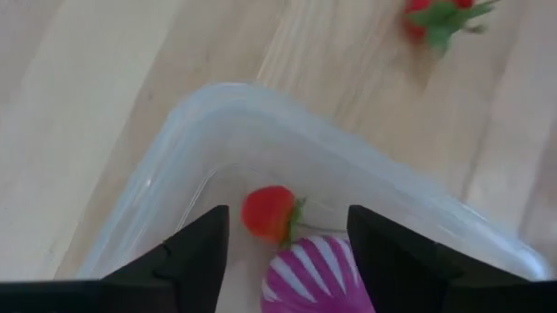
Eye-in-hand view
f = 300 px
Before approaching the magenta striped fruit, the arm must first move one centimetre to the right and three centimetres down.
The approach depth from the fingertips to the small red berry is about three centimetres.
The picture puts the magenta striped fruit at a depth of twelve centimetres.
